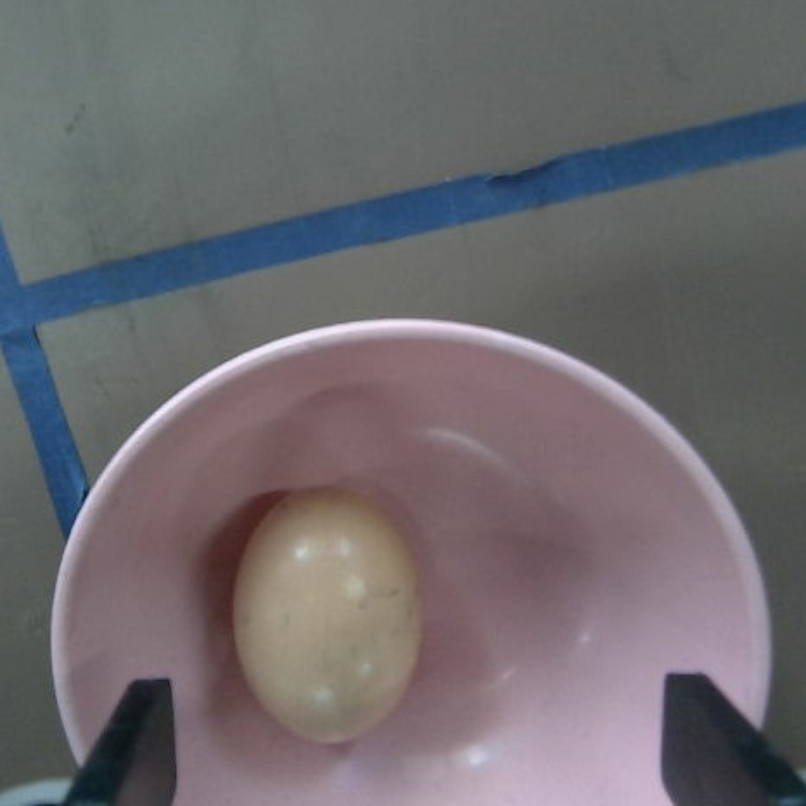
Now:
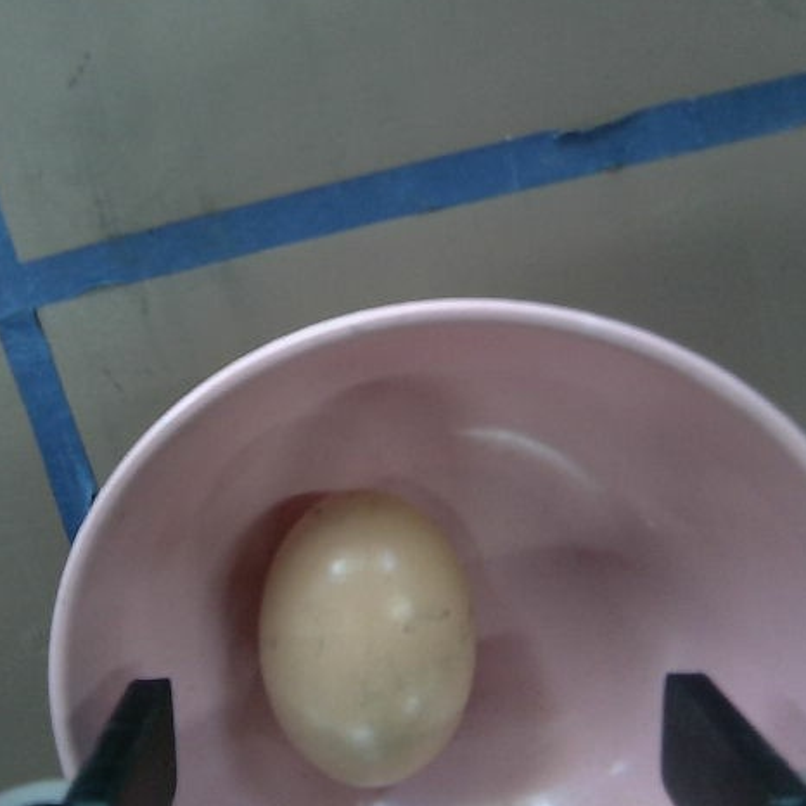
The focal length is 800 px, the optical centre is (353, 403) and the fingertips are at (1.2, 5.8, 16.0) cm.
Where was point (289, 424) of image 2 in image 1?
[257, 427]
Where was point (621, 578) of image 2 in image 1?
[548, 559]
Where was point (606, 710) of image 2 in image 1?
[534, 672]
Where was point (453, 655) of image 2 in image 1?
[401, 626]
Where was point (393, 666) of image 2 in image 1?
[349, 637]
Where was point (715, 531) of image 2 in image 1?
[623, 521]
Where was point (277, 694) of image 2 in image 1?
[249, 663]
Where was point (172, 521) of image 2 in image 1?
[157, 511]
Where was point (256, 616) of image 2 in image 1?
[231, 597]
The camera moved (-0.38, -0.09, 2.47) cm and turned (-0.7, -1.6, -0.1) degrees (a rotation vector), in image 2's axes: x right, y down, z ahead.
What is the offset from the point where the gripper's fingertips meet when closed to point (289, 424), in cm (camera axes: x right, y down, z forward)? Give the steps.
In image 1: (257, 427)
Lens distortion: small
Corrected for the turn = (257, 427) rotated by (0.7, 1.6, 0.1) degrees = (280, 417)
Disparity in x = 280 - 289 = -9 px, too small to triangulate
Depth ≈ 15.8 cm
Right of the camera = (x - centre x) * depth / focal length = (289 - 353) * 15.8 / 800 = -1.3 cm
Down from the camera = (y - centre y) * depth / focal length = (424 - 403) * 15.8 / 800 = 0.4 cm
From the fingertips = (right, down, depth) - fingertips = (-1.3, 0.4, 15.8) - (1.2, 5.8, 16.0) = (-2.5, -5.4, -0.2) cm
Would closing now pinch that exact spot? no
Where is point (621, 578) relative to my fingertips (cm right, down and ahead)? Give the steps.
In image 1: (548, 559)
Lens distortion: small
Corrected for the turn = (548, 559) rotated by (0.7, 1.6, 0.1) degrees = (571, 550)
Disparity in x = 571 - 621 = -50 px
Pixels from centre = 571 - 353 = 218 px
Depth = (focal length * move right - pixels from centre * move ahead) / disparity = (800 * (-0.38) - 218 * 2.47) / (-50) = (-304 - 538.46) / (-50) = -842.46 / (-50) = 16.8 cm
Right of the camera = (x - centre x) * depth / focal length = (621 - 353) * 16.8 / 800 = 5.6 cm
Down from the camera = (y - centre y) * depth / focal length = (578 - 403) * 16.8 / 800 = 3.7 cm
From the fingertips = (right, down, depth) - fingertips = (5.6, 3.7, 16.8) - (1.2, 5.8, 16.0) = (4.4, -2.1, 0.8) cm
Would closing now pinch that exact spot? no
